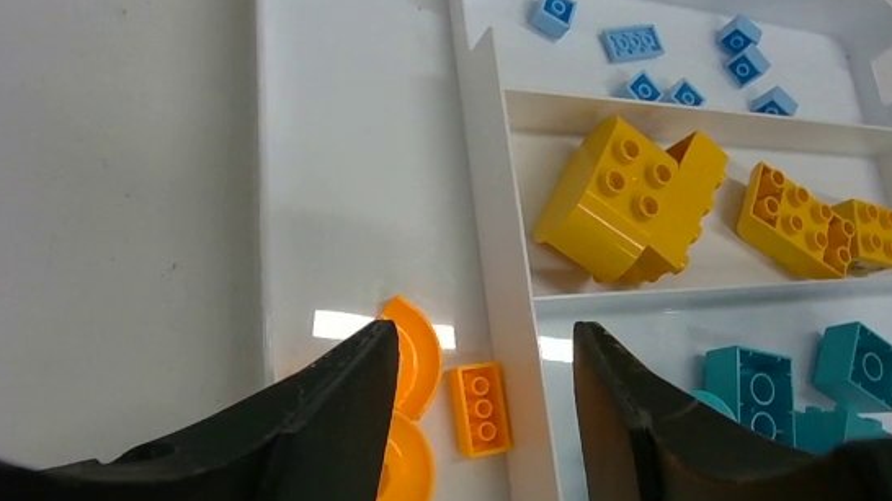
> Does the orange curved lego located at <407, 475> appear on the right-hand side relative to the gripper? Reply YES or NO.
NO
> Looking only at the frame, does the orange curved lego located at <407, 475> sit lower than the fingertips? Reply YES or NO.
YES
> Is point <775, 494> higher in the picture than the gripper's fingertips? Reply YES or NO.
NO
